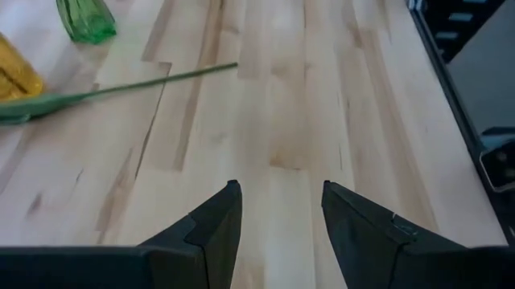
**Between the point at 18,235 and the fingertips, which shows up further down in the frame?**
The point at 18,235

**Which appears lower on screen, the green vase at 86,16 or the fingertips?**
The fingertips

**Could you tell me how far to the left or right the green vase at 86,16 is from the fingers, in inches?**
Left by 9.3 inches

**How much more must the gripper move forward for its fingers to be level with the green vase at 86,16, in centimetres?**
27.4 centimetres

